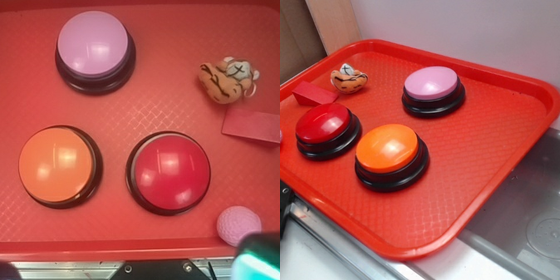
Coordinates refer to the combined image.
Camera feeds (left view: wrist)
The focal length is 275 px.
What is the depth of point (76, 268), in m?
0.313
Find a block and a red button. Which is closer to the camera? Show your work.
Block: at (256, 126), depth ≈ 30.2 cm
Red button: at (169, 172), depth ≈ 27.0 cm
Depths: 27.0 < 30.2
Closer to the camera: red button
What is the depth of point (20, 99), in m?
0.315
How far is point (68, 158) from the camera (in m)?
0.274
